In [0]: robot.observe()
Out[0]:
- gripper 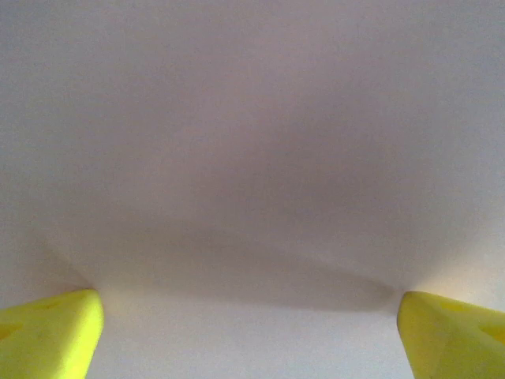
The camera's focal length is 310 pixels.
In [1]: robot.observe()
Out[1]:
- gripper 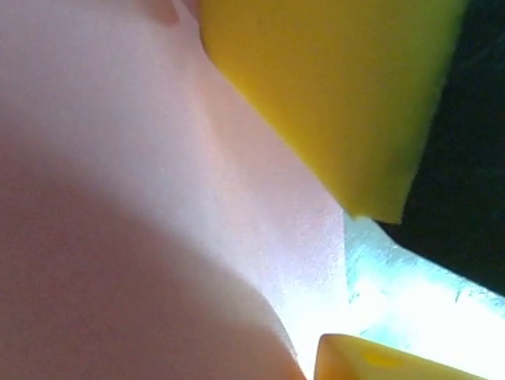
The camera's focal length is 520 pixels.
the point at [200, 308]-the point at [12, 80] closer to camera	point at [12, 80]
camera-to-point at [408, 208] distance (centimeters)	6.0
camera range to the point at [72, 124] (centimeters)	7.4
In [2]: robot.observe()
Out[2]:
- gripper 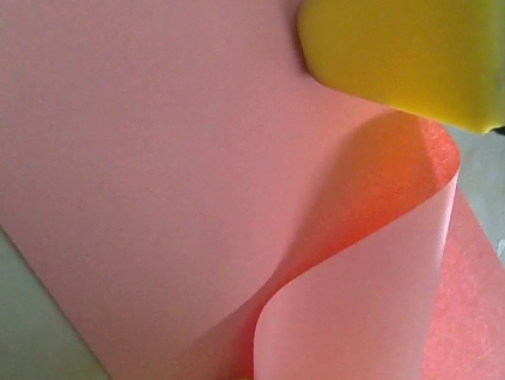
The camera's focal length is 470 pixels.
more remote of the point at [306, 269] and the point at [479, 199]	point at [479, 199]
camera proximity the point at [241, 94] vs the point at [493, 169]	point at [241, 94]
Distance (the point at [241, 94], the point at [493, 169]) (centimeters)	12.9
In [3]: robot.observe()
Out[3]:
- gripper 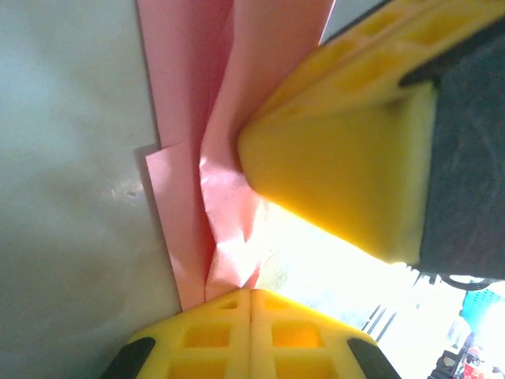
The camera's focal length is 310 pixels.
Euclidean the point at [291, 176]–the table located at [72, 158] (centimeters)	3.9
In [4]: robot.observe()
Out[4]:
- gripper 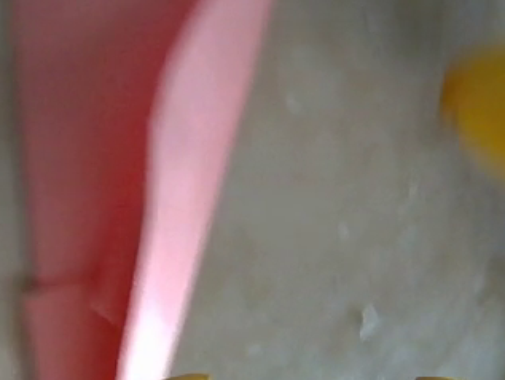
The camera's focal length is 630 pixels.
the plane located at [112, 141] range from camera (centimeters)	16.1
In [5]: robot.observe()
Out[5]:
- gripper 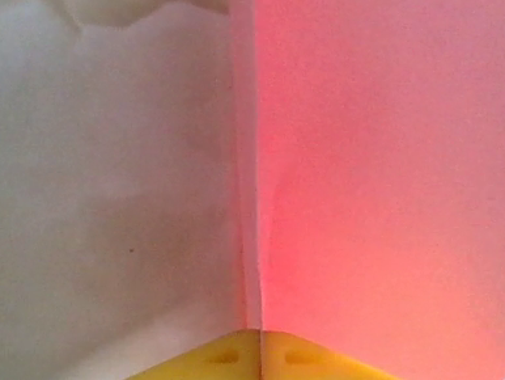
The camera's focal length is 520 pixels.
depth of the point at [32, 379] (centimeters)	9.0
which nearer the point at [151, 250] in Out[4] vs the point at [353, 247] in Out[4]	point at [151, 250] in Out[4]
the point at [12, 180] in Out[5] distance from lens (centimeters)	7.9
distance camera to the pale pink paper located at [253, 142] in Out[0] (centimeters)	6.8
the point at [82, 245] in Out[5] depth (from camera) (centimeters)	9.0
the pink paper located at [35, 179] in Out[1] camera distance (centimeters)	6.9
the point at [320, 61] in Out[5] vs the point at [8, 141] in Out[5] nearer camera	point at [8, 141] in Out[5]
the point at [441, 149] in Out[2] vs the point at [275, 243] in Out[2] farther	point at [441, 149] in Out[2]
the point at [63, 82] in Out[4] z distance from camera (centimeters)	15.1
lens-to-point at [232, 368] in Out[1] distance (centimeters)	8.9
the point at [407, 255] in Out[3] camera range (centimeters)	5.4
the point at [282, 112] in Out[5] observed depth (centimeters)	11.0
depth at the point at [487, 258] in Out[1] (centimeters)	6.1
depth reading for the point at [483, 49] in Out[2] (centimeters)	7.1
